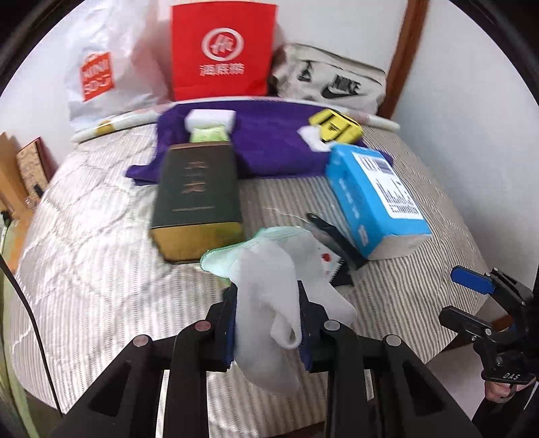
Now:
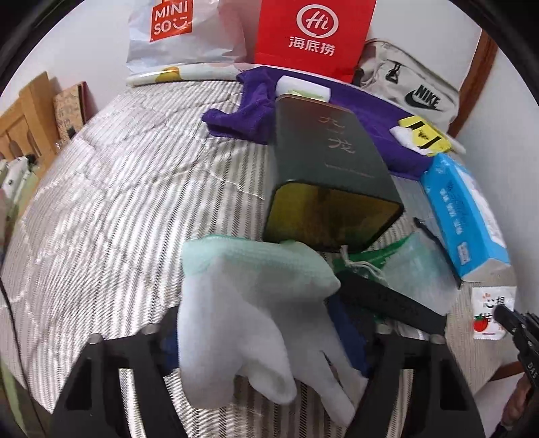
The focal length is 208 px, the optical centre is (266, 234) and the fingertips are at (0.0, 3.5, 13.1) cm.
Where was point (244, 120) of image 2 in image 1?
[152, 171]
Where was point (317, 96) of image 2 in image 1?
[219, 125]
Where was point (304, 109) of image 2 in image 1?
[180, 159]
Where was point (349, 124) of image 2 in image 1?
[217, 159]
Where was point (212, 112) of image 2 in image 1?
[131, 168]
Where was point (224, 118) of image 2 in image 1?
[140, 172]
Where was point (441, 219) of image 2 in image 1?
[343, 206]
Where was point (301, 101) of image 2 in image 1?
[181, 150]
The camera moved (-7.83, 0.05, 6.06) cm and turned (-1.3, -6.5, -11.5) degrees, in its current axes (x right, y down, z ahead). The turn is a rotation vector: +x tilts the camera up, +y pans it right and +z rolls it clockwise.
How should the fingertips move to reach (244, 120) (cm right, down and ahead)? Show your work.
Match in image 1: (152, 171)
Lens distortion: too large to triangulate
Depth ≈ 18.1 cm
Right of the camera ≈ -2.1 cm
Down from the camera ≈ -11.2 cm
From the fingertips = (right, down, depth) - fingertips = (-2.1, -11.2, 18.1) - (0.0, 3.5, 13.1) = (-2.1, -14.7, 5.0) cm
Would closing now pinch that exact spot? no
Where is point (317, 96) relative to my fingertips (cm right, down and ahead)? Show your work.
Match in image 1: (219, 125)
Lens distortion: too large to triangulate
Depth ≈ 23.8 cm
Right of the camera ≈ 7.2 cm
Down from the camera ≈ -19.2 cm
From the fingertips = (right, down, depth) - fingertips = (7.2, -19.2, 23.8) - (0.0, 3.5, 13.1) = (7.2, -22.7, 10.7) cm
Would closing now pinch that exact spot? no
